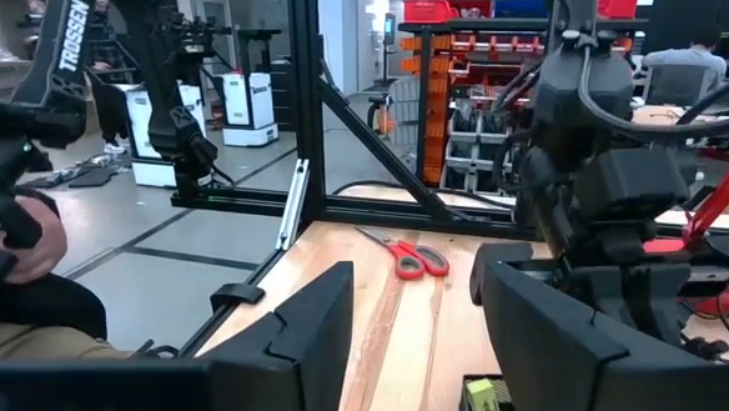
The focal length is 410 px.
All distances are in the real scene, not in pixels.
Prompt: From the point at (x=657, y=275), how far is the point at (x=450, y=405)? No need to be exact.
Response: About 19 cm apart.

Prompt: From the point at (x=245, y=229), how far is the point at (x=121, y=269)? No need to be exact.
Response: About 68 cm apart.

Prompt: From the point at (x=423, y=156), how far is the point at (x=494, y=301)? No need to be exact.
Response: About 249 cm apart.

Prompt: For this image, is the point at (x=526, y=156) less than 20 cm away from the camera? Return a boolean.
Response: false

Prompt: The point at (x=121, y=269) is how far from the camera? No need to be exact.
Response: Somewhere near 212 cm.

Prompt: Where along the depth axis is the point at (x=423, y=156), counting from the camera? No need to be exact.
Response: Roughly 254 cm from the viewpoint.

